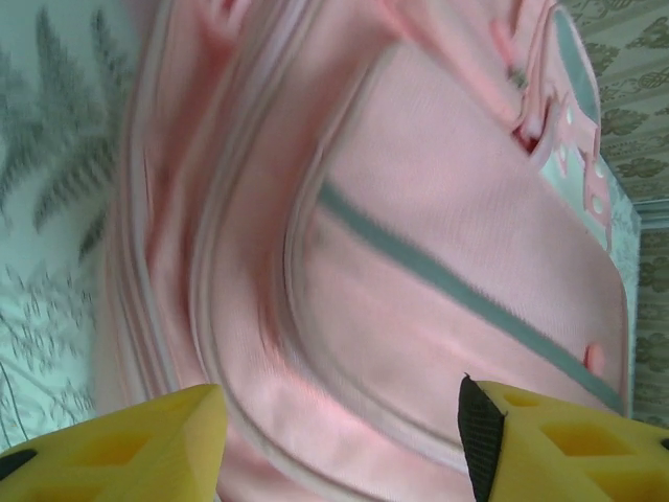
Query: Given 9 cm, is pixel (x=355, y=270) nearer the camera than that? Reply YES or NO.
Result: NO
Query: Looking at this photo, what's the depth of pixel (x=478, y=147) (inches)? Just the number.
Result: 7.1
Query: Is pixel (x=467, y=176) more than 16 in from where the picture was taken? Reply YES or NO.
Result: NO
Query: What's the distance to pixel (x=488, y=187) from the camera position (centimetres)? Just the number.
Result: 18.5
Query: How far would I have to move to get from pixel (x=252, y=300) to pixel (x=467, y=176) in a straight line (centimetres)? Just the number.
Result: 10.6
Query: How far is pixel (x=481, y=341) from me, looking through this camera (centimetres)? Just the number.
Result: 16.9
